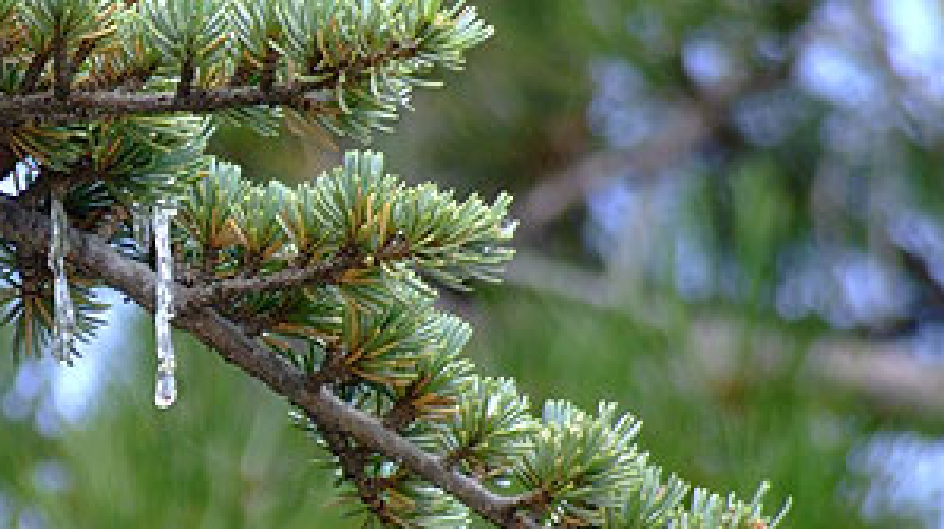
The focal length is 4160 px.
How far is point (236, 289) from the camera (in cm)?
75.1
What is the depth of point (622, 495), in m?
0.74
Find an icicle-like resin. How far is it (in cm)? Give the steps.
Location: (166, 305)
Edge pixels: (163, 207), (166, 407)
Apparent span = √((166 - 163)² + (407 - 207)²) = 200 px
Actual span ≈ 3.5 cm
Depth = focal length · actual span / apparent span = 4160 · 3.5 / 200 = 72.8 cm
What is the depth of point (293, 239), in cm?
75.5
